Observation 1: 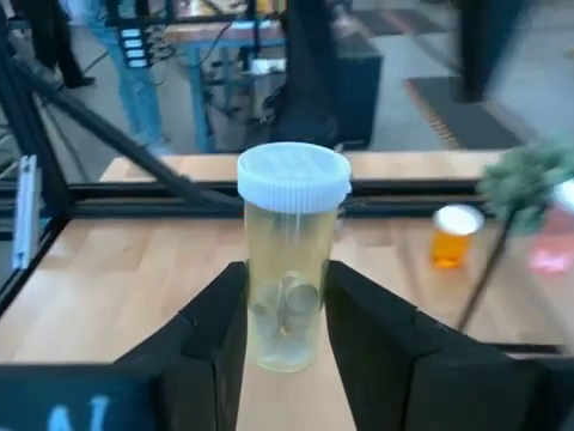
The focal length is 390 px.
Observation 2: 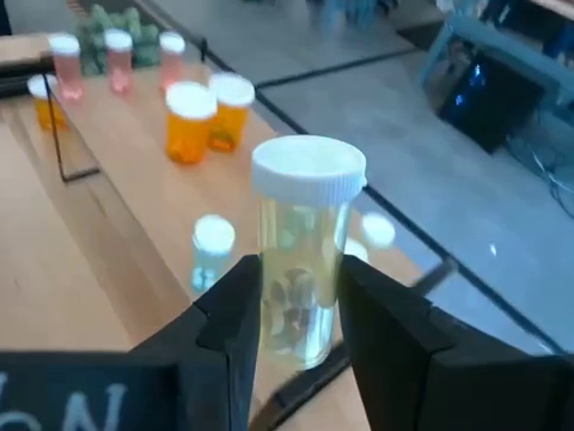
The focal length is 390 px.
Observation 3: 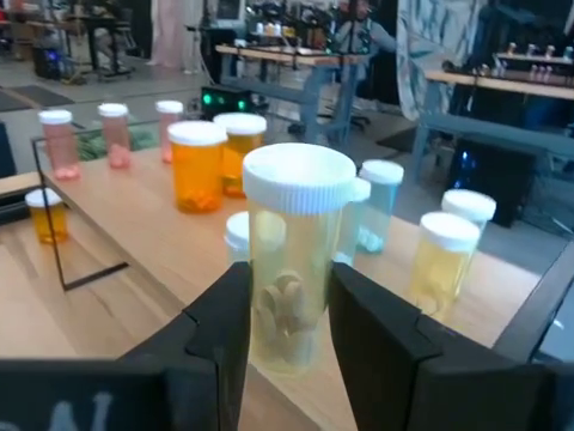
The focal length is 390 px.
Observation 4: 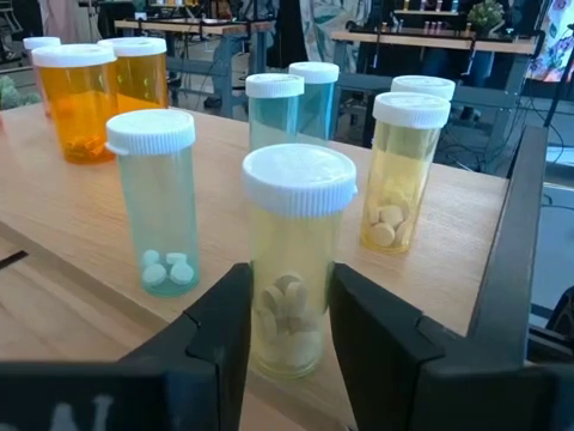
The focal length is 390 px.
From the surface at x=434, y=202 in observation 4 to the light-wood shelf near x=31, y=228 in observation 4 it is 0.20 m.
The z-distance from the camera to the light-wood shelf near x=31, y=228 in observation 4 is 0.17 m.
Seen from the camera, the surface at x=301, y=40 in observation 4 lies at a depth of 5.10 m.
